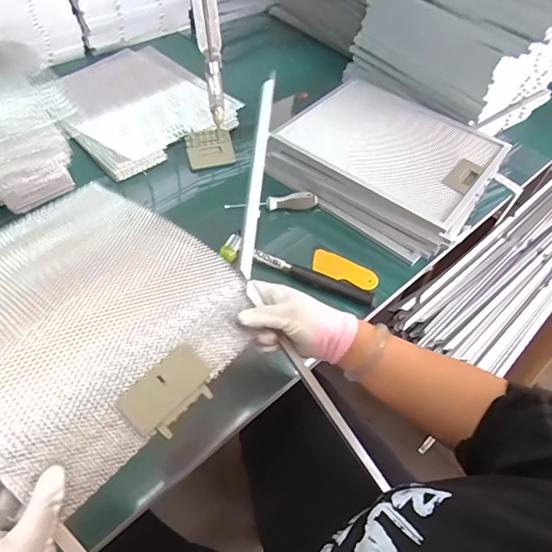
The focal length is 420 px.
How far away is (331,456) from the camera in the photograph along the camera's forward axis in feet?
2.213

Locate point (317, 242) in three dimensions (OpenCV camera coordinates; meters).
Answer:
(0.081, -0.065, 0.813)

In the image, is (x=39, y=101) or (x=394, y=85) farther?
(x=394, y=85)

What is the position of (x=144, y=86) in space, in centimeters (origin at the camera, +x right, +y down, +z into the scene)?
(-28.6, -41.0, 91.9)

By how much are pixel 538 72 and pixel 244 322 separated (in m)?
0.746

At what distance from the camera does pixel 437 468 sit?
2.182 ft

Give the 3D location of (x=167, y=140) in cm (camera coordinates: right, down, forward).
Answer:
(-20.7, -25.7, 80.6)

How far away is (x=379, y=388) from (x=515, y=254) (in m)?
0.556

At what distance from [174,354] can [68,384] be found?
0.094 m

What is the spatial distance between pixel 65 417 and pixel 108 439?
0.041m

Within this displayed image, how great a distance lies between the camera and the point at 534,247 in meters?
0.859

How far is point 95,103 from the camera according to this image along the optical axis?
34.26 inches

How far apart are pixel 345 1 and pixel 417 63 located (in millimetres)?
340

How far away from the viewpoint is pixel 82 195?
55.8cm

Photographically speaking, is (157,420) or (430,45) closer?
(157,420)

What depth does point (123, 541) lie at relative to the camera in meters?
0.547

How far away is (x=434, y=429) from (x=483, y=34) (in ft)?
2.058

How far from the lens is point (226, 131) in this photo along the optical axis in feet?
2.681

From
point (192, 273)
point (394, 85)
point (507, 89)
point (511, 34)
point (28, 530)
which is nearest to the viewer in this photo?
point (28, 530)

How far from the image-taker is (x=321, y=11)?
1.091 meters

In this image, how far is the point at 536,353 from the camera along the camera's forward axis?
42.98 inches

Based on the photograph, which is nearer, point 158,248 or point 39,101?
point 158,248

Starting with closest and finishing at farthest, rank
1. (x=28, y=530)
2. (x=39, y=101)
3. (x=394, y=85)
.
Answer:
(x=28, y=530) → (x=39, y=101) → (x=394, y=85)
